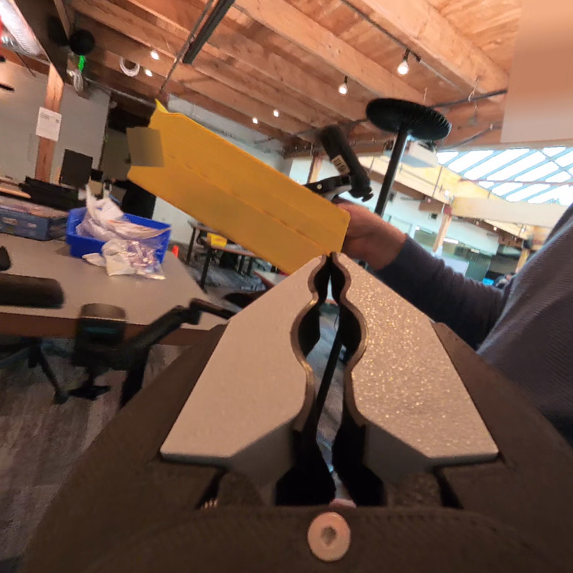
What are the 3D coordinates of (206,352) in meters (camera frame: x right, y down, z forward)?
(-0.019, 0.017, 0.089)

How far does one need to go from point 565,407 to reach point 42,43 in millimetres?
6814

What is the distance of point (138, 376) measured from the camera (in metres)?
0.951

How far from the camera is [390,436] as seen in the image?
0.064m

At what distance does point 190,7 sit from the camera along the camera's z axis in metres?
4.498

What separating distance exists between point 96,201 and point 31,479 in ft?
4.164

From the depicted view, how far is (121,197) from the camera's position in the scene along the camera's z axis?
494.8 centimetres

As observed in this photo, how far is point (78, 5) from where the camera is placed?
202.21 inches

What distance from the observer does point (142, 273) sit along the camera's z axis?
0.851 meters

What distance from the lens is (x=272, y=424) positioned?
69mm

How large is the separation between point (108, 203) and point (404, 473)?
1125mm

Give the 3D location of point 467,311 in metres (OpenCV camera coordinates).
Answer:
(0.281, 0.041, 0.505)

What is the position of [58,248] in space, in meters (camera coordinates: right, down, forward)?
(-0.535, -0.088, 0.930)

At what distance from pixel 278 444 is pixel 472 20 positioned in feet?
13.499

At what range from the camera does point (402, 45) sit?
3.699m

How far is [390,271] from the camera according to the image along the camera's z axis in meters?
0.535
